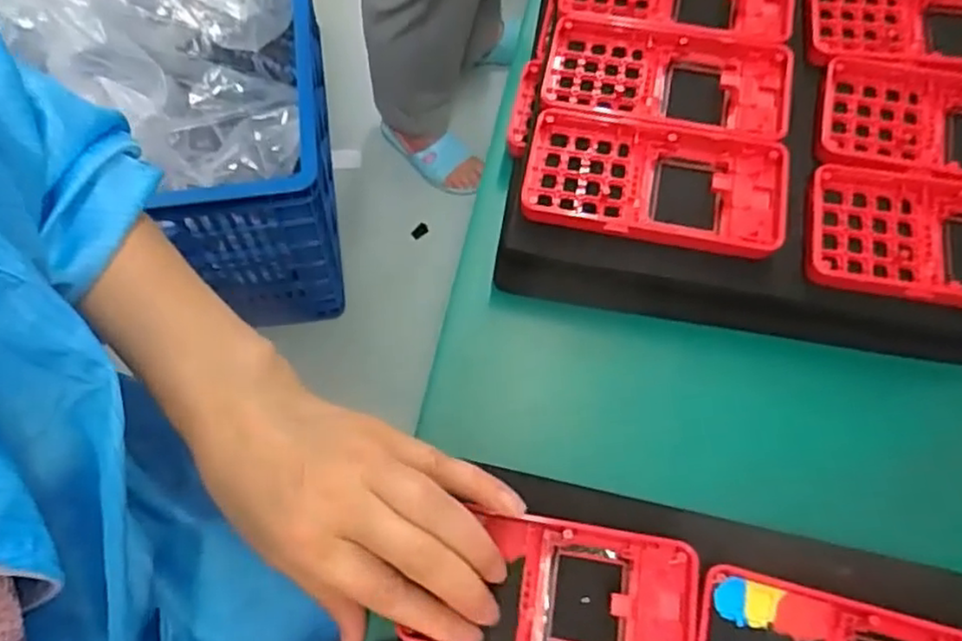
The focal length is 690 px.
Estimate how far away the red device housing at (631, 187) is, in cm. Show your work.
Edge pixels: (523, 163), (787, 205)
Actual size ≈ 13.2 cm
Size in the image = √((787 − 523)² + (205 − 163)²) = 267 px
Depth = focal length × actual size / size in the image = 690 × 13.2 / 267 = 34.1 cm
